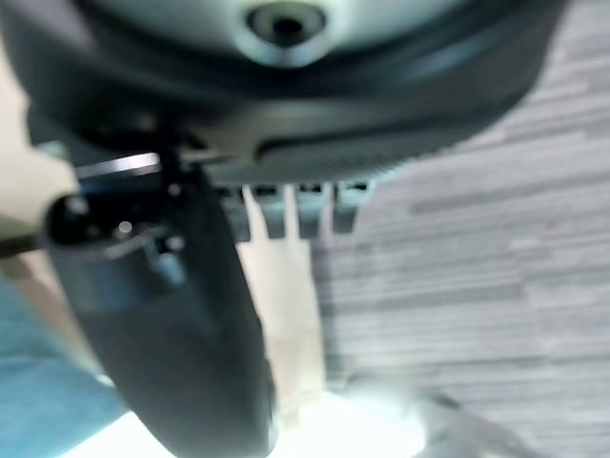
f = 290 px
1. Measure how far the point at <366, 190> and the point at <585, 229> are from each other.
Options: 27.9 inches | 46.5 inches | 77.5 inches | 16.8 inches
27.9 inches
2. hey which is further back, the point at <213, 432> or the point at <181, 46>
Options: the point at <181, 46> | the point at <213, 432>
the point at <213, 432>
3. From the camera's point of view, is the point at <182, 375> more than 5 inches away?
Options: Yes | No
No
